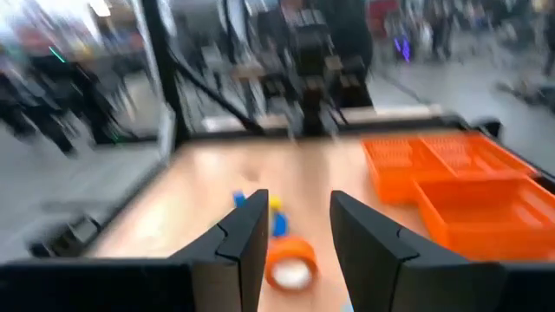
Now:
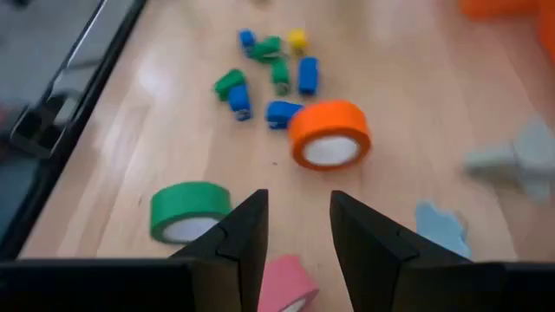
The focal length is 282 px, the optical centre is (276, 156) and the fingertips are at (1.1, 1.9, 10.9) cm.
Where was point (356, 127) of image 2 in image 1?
[309, 257]
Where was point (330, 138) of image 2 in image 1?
[293, 264]
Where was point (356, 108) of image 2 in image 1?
[310, 246]
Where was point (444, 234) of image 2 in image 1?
out of view
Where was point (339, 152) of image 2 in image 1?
[298, 277]
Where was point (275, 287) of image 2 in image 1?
out of view
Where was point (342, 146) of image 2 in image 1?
[300, 272]
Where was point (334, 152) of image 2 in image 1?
[295, 277]
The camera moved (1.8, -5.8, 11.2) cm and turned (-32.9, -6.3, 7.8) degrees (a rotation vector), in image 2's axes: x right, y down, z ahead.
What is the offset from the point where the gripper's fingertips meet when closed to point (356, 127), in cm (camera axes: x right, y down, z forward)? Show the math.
Match in image 1: (309, 257)
Lens distortion: small
Without the rotation = (309, 257) rotated by (32.9, 6.3, -7.8) degrees = (342, 83)
Shift in y = 83 − 127 = -44 px
Pixels from centre = 83 − 156 = -73 px
Depth = (focal length × move down − pixels from centre × move ahead) ÷ shift = (282 × (-5.8) − (-73) × 11.2) ÷ (-44) = (-1635.6 − (-817.6)) ÷ (-44) = -818 ÷ (-44) = 18.6 cm
Right of the camera = (x − centre x) × depth ÷ focal length = (356 − 276) × 18.6 ÷ 282 = 5.3 cm
Down from the camera = (y − centre y) × depth ÷ focal length = (127 − 156) × 18.6 ÷ 282 = -1.9 cm
Offset = (right, down, depth) − fingertips = (5.3, -1.9, 18.6) − (1.1, 1.9, 10.9) = (4.2, -3.8, 7.7) cm
If I closed now, would that point be between the fingertips? no
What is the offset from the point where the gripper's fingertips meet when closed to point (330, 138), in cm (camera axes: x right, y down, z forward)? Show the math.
Match in image 1: (293, 264)
Lens distortion: small
Without the rotation = (293, 264) rotated by (32.9, 6.3, -7.8) degrees = (327, 92)
Shift in y = 92 − 138 = -46 px
Pixels from centre = 92 − 156 = -64 px
Depth = (focal length × move down − pixels from centre × move ahead) ÷ shift = (282 × (-5.8) − (-64) × 11.2) ÷ (-46) = (-1635.6 − (-716.8)) ÷ (-46) = -918.8 ÷ (-46) = 20.0 cm
Right of the camera = (x − centre x) × depth ÷ focal length = (330 − 276) × 20.0 ÷ 282 = 3.8 cm
Down from the camera = (y − centre y) × depth ÷ focal length = (138 − 156) × 20.0 ÷ 282 = -1.3 cm
Offset = (right, down, depth) − fingertips = (3.8, -1.3, 20.0) − (1.1, 1.9, 10.9) = (2.7, -3.2, 9.1) cm
If I closed now, would that point be between the fingertips? no
